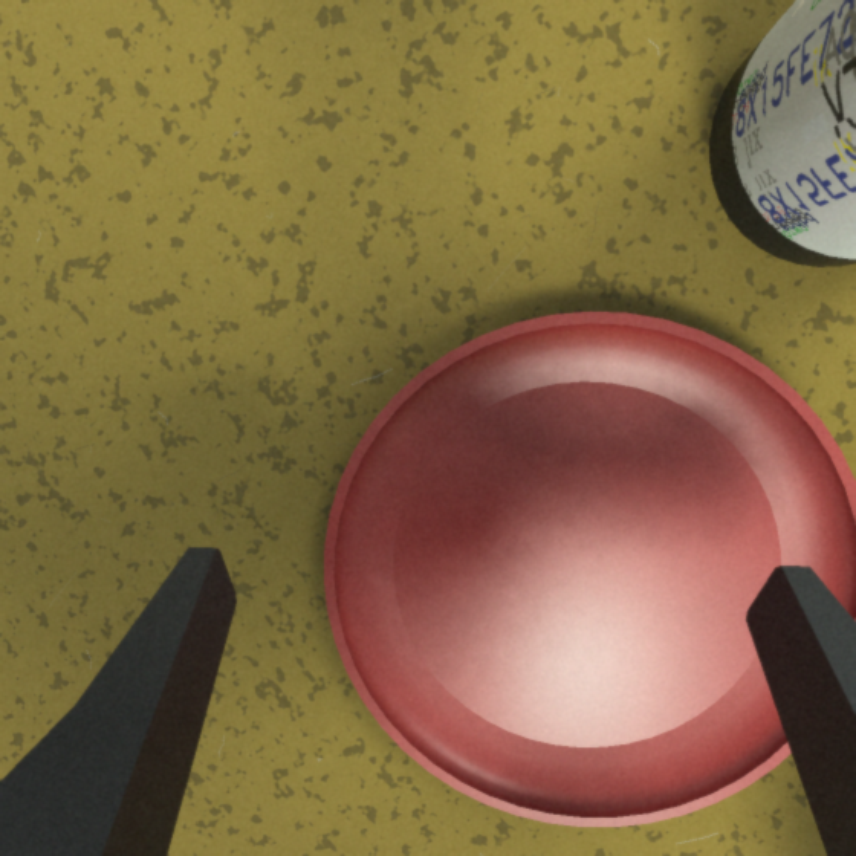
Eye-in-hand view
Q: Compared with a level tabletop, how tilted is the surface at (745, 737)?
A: 27 deg
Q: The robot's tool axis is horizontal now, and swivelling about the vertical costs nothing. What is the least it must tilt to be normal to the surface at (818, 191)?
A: 0 deg
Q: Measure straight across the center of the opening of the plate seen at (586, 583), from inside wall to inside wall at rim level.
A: 5.0 inches
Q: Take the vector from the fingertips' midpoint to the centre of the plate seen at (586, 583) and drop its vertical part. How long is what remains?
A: 1.1 inches
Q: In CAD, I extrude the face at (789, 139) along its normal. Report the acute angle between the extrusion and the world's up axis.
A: 90 deg
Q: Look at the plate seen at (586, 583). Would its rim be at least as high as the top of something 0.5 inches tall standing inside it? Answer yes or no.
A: No
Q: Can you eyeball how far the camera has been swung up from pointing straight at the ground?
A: 10 deg
